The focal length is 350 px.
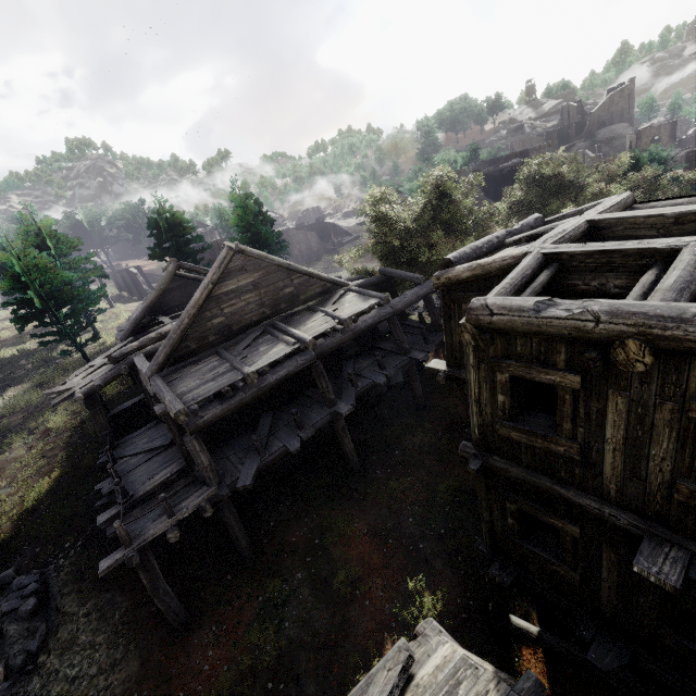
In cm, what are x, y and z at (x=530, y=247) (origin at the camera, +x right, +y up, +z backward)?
(355, 196, -679)

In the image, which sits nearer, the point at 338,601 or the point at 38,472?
the point at 338,601

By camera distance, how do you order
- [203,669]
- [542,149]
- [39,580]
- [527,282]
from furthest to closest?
1. [542,149]
2. [39,580]
3. [203,669]
4. [527,282]

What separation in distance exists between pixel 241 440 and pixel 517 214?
19505mm

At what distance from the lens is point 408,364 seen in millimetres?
14812

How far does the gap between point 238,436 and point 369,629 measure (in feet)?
23.1

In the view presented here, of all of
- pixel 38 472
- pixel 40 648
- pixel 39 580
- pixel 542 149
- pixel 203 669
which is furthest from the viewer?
pixel 542 149

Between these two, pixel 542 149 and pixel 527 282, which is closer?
pixel 527 282

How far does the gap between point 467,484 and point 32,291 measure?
26773 millimetres

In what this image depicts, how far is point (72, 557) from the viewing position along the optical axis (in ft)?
41.7

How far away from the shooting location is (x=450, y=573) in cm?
1027

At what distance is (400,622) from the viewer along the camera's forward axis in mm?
9445

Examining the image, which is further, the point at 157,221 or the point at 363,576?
the point at 157,221

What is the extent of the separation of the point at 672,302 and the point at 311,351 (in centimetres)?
947

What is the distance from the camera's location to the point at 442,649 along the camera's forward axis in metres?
5.18

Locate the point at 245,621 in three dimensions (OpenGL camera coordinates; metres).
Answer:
(-2.99, -7.95, -10.11)

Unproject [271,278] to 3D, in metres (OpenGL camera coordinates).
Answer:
(-2.94, 2.65, -13.36)

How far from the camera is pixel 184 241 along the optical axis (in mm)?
34969

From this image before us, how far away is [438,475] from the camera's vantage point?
1284 centimetres

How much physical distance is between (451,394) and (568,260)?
1063 cm

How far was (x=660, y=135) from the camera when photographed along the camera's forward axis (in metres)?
63.7

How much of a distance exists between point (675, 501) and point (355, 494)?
10044 millimetres

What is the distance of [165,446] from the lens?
13.2 meters
